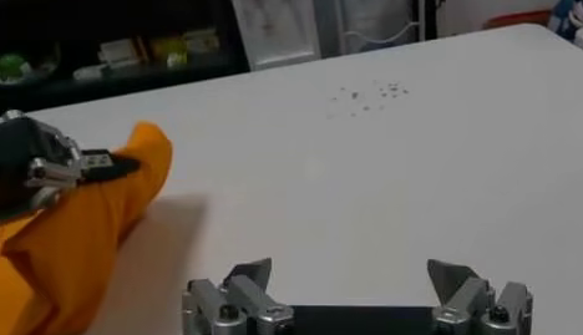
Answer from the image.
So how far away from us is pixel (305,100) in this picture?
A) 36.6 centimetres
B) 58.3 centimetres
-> B)
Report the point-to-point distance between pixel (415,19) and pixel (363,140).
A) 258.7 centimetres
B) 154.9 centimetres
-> B)
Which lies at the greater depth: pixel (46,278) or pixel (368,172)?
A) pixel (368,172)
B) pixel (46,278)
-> A)
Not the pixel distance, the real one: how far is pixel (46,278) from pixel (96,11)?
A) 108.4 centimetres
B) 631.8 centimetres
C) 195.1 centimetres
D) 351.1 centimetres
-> C)
